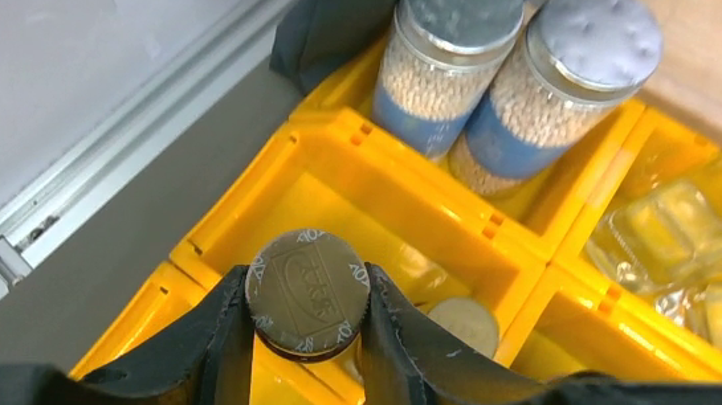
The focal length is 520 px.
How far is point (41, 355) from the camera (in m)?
0.333
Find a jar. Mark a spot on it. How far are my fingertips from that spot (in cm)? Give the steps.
Where the fingertips would meet: pixel (308, 278), depth ≈ 14.9 cm
Jar: pixel (459, 17), depth ≈ 23.1 cm
Ahead = object depth - fingertip depth = 23.1 - 14.9 = 8.2 cm
Right of the fingertips ≈ 6.8 cm
Down from the fingertips ≈ -10.6 cm
Total distance = √(ahead² + right² + down²) = √(8.2² + 6.8² + (-10.6)²) = 15.0 cm
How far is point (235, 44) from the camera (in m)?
0.439
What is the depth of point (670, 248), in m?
0.304
